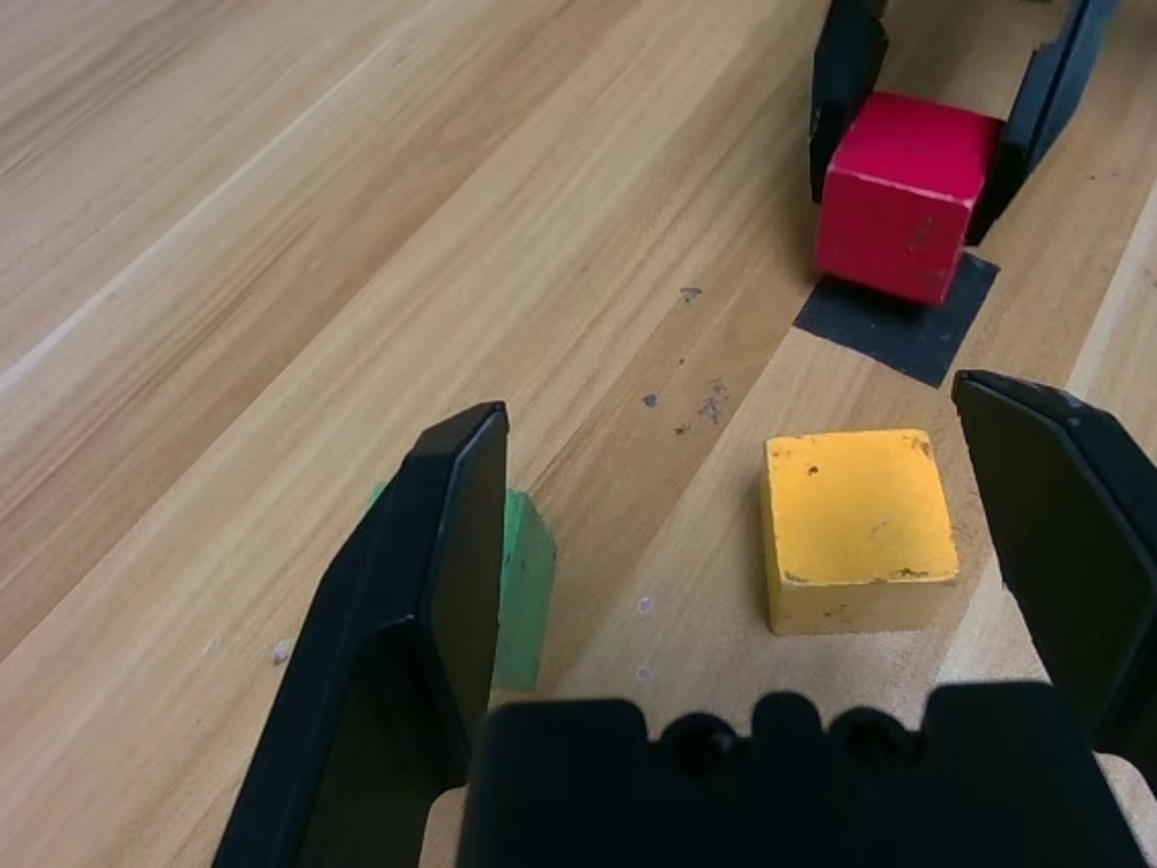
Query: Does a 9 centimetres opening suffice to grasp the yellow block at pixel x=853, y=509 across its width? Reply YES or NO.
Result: YES
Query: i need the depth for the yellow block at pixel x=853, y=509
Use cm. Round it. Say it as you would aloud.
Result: Nineteen centimetres
